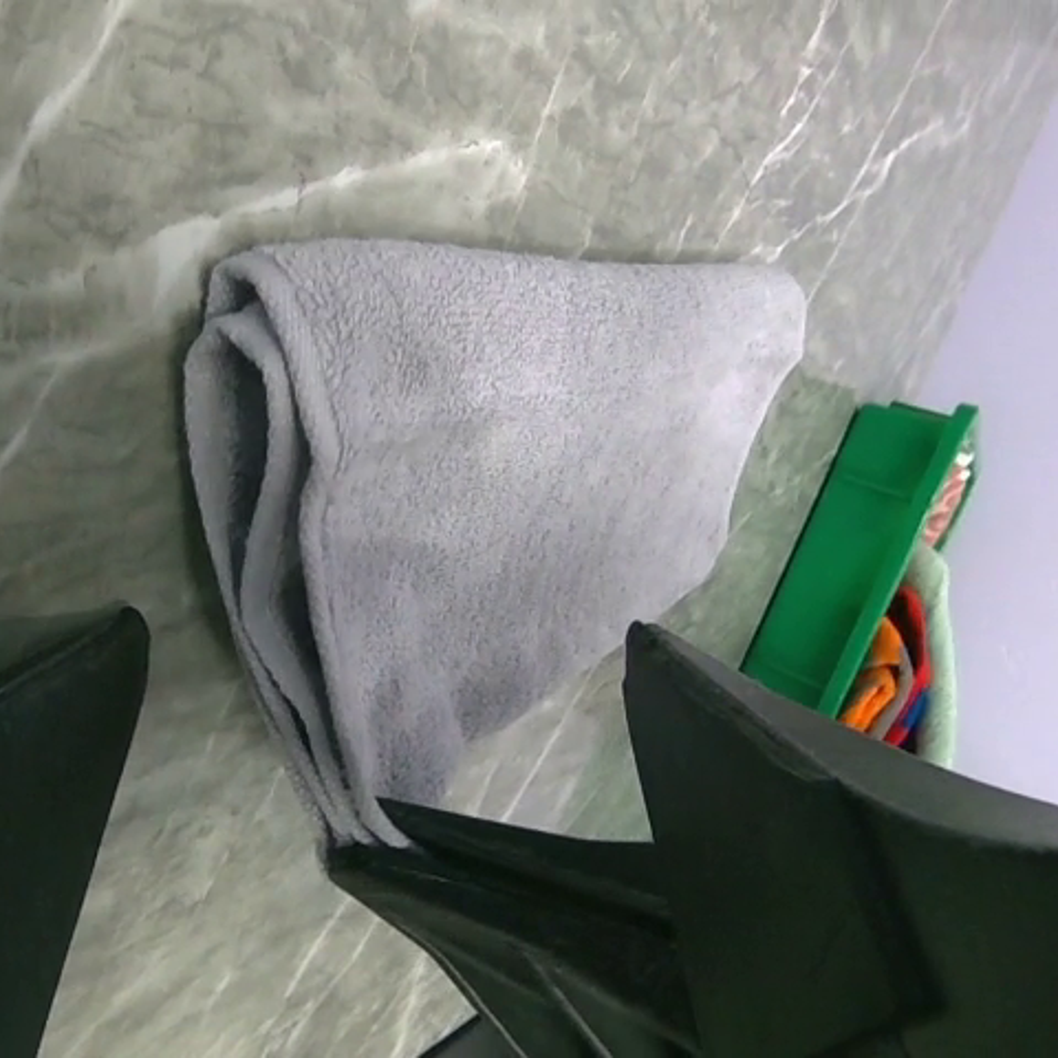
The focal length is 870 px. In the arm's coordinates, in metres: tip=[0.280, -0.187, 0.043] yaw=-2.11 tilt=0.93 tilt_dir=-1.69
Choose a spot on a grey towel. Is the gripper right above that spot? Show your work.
Grey towel: pixel (466, 457)
Where the gripper would land: (336, 615)
Offset right in the picture ≈ 0.047 m
Offset up in the picture ≈ 0.012 m
Picture right, in the arm's axes = (cos(yaw), sin(yaw)) = (cos(-2.11), sin(-2.11)) = (-0.513, -0.858)
Picture up, in the arm's axes = (-sin(yaw), cos(yaw)) = (0.858, -0.513)
Move = offset right · picture right + offset up · picture up = 0.047 · (-0.513, -0.858) + 0.012 · (0.858, -0.513) = (-0.014, -0.046) m
Goal = tip + move = (0.280, -0.187) + (-0.014, -0.046) = (0.266, -0.233) m
Distance to move = √((-0.014)² + (-0.046)²) = 0.048 m
Lined up (within 0.02 m)? 0.048 ≥ 0.02, so no
